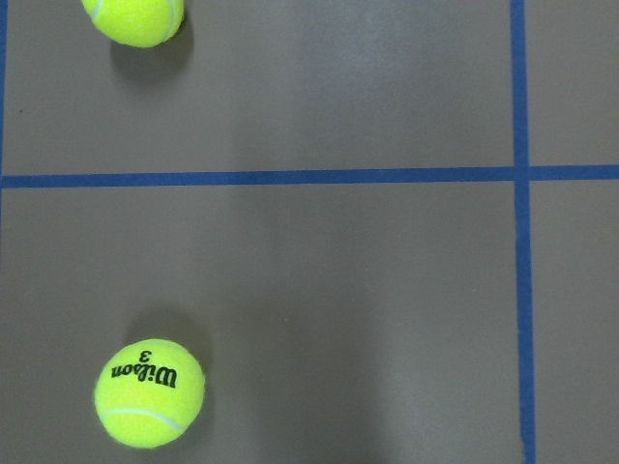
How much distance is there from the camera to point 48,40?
339 millimetres

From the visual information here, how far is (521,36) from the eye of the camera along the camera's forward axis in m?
0.298

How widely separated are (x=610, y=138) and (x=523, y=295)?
0.117 metres

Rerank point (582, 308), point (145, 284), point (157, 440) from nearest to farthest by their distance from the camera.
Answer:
point (157, 440)
point (582, 308)
point (145, 284)

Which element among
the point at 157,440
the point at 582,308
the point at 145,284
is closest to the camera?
the point at 157,440

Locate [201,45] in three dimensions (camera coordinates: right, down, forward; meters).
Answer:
(-0.078, -0.134, 0.324)

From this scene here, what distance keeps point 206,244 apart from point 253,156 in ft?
0.236

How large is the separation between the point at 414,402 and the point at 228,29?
0.293 metres

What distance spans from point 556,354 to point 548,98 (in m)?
0.169

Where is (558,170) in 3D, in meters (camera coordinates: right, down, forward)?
(0.164, -0.039, 0.294)

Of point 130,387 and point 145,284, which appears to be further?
point 145,284

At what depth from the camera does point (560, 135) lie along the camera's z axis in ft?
0.964

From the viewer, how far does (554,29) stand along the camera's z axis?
29.5 centimetres

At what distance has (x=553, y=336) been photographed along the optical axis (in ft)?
0.962

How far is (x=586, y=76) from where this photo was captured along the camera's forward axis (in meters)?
0.292

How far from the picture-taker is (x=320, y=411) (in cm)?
31.1

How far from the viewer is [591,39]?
0.292 meters

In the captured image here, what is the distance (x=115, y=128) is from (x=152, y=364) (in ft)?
0.579

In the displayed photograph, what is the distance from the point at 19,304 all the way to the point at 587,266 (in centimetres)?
40.6

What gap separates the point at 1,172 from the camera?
1.121 ft

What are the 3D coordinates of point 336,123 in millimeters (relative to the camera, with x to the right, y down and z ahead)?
(18, -75, 312)

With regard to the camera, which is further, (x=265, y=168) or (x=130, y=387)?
(x=265, y=168)
